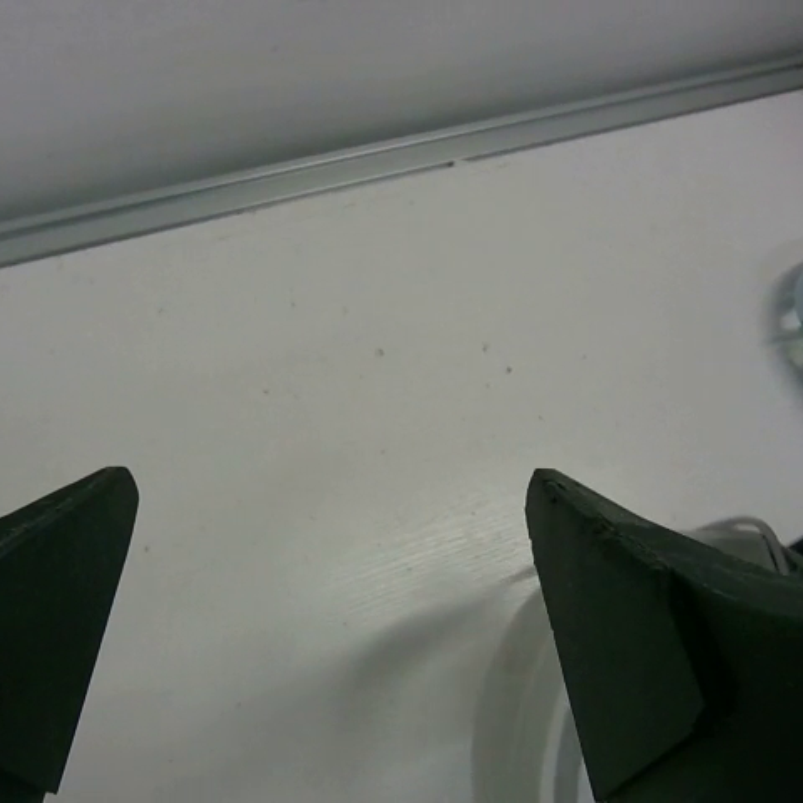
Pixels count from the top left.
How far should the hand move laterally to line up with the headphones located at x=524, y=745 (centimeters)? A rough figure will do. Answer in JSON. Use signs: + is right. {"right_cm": 12}
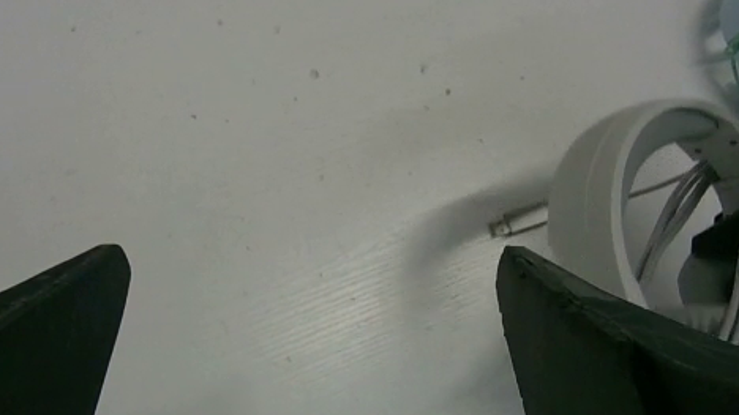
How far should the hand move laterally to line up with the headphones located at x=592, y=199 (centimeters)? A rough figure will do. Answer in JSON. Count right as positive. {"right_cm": 14}
